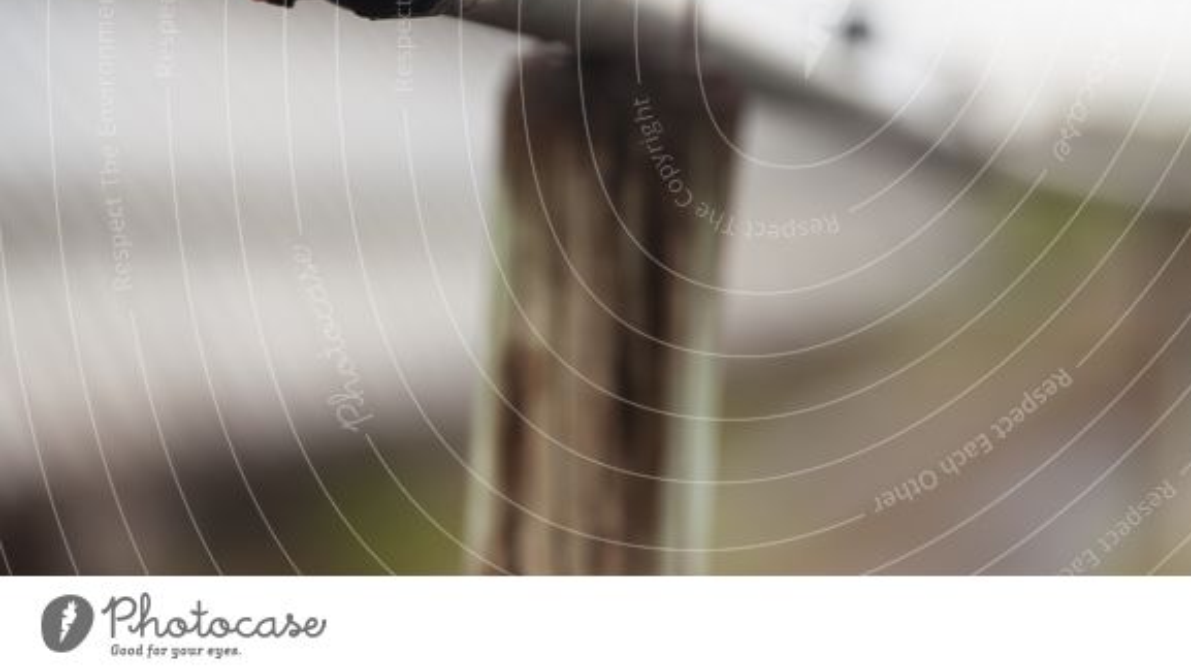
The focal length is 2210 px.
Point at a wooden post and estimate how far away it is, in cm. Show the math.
Location: (605, 321)
Opposite edges: (585, 572), (622, 60)
Size in the image = sqrt((622 - 585)**2 + (572 - 60)**2) = 513 px
True size ~ 19.2 cm
Distance = focal length * true size / size in the image = 2210 * 19.2 / 513 = 82.7 cm
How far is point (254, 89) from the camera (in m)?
0.843
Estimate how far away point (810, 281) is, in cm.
88.5
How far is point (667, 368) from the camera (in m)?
0.842
